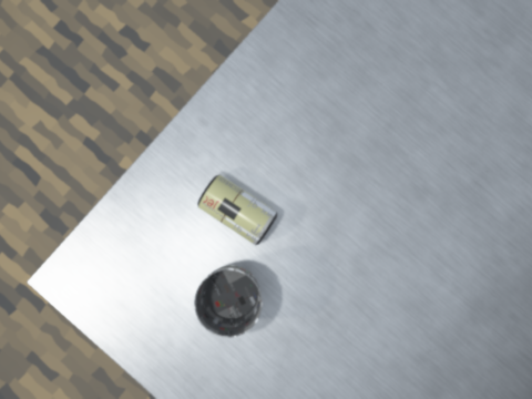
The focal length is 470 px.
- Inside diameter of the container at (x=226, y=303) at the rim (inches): 4 inches
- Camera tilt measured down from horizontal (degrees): 86 deg
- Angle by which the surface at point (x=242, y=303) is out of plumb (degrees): 90 deg
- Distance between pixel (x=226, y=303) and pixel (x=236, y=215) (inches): 6 inches
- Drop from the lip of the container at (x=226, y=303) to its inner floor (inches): 5 inches
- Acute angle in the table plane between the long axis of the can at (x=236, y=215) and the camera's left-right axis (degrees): 33 deg
